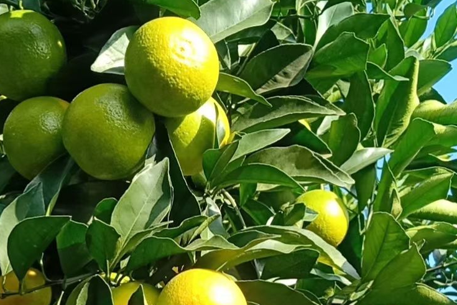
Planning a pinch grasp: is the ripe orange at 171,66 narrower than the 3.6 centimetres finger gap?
no
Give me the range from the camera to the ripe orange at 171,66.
79.5 centimetres
